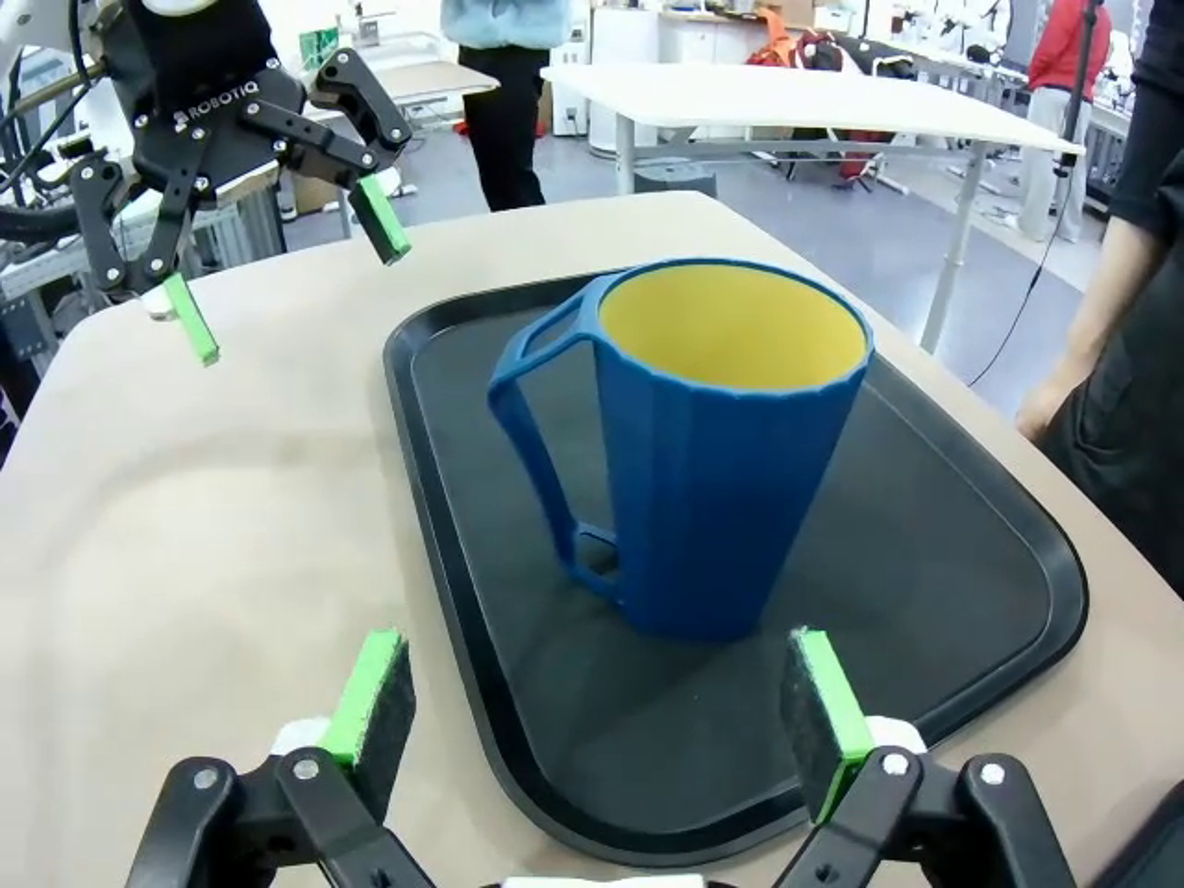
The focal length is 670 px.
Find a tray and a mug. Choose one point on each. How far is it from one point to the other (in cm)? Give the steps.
Tray: pixel (639, 744), depth ≈ 20.5 cm
Mug: pixel (729, 361), depth ≈ 22.1 cm
Offset across the image ≈ 13.0 cm
Depth offset = 22.1 - 20.5 = 1.6 cm
Total distance = √(offset across the image² + depth offset²) = √(13.0² + 1.6²) = 13.1 cm
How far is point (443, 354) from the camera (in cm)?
37.9
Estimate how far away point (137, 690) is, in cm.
21.2
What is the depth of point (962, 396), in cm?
36.2
